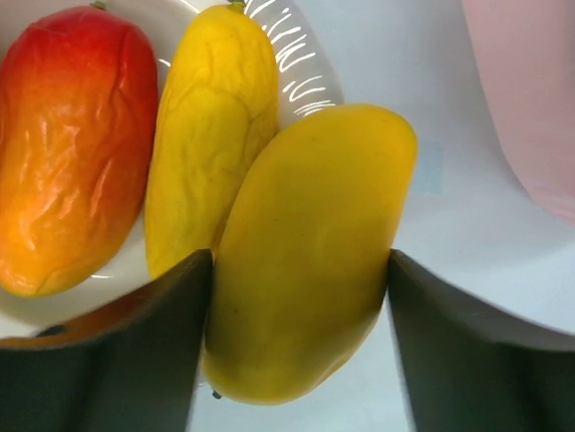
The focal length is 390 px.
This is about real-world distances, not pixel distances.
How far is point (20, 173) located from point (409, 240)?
202mm

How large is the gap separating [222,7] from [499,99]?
0.19 meters

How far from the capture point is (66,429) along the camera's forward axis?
6.4 cm

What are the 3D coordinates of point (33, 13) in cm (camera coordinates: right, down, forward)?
(-9.9, -7.9, 15.6)

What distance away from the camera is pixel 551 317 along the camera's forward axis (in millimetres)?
284

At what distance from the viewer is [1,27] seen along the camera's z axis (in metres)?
0.15

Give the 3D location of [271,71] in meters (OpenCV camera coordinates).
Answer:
(-0.006, -0.053, 0.146)

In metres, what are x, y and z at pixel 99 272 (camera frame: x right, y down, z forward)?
(-0.083, 0.025, 0.178)

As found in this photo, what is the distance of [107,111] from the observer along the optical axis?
14.3 centimetres

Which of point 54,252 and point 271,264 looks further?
point 54,252

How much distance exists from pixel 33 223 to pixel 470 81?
242 mm

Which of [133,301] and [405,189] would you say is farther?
[405,189]

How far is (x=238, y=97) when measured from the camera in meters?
0.14

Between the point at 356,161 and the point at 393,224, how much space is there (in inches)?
1.07

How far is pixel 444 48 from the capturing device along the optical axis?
23.4 cm

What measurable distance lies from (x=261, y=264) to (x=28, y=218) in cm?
8.6

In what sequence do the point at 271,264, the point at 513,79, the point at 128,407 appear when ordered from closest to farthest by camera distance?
1. the point at 128,407
2. the point at 271,264
3. the point at 513,79

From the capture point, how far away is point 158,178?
0.15 m

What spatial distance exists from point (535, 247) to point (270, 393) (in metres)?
0.23

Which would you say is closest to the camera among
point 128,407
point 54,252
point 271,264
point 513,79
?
point 128,407

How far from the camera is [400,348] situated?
0.12m

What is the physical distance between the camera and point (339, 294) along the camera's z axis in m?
0.12
